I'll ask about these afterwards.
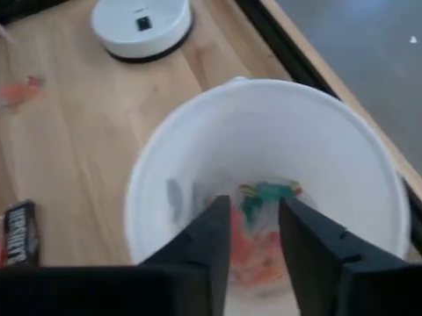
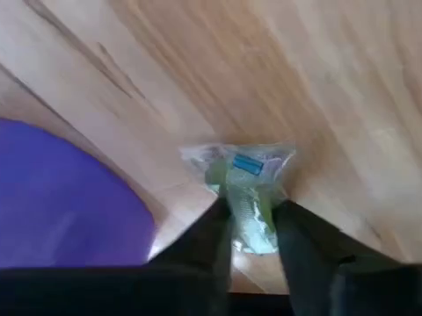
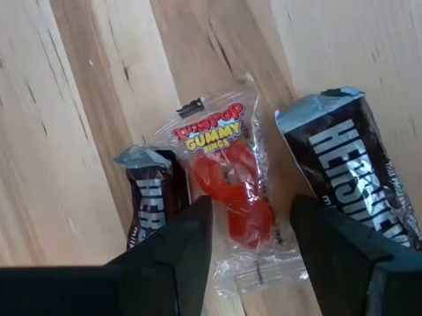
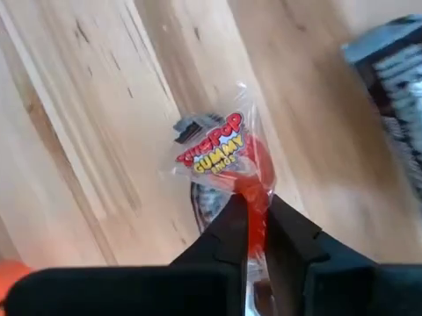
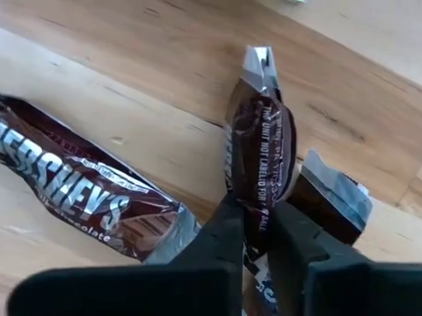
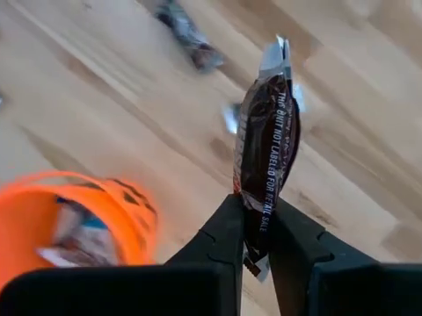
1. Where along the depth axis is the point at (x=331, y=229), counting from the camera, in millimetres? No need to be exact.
310
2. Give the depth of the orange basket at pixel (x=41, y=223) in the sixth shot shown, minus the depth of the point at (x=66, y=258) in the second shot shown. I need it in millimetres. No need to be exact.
177
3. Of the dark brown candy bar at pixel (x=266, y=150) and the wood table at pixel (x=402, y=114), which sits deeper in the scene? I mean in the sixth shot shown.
wood table
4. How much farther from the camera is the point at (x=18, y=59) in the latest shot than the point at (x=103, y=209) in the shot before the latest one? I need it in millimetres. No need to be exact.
218
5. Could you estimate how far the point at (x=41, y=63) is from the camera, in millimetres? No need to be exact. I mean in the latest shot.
328
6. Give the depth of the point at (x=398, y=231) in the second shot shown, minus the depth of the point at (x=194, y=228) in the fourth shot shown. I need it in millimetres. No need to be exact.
-73
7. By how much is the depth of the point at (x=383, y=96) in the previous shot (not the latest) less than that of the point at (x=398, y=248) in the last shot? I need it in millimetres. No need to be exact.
199
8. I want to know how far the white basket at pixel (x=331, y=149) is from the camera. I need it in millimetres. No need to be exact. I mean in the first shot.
182
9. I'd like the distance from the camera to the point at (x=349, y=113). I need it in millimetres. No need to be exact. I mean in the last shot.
290
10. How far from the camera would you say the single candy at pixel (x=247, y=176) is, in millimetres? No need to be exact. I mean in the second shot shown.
88
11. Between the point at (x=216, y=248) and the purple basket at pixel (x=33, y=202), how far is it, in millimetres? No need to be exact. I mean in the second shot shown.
82
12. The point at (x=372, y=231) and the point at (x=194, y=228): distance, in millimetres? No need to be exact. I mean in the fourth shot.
90
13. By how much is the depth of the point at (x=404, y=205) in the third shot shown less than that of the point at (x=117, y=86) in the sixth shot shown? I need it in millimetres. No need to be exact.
242
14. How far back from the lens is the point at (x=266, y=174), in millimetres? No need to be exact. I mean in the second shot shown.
86
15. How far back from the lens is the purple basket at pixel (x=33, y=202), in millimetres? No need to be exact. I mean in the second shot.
111
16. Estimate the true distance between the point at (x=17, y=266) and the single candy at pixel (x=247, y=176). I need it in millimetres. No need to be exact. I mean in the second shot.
82
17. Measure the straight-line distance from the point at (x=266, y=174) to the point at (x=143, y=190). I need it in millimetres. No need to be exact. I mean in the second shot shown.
56
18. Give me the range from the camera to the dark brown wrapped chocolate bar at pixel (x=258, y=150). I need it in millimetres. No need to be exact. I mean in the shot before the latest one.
87
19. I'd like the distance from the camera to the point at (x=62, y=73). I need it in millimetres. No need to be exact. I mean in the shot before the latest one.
111
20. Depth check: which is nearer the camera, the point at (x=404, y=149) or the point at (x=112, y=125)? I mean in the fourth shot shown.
point at (x=404, y=149)
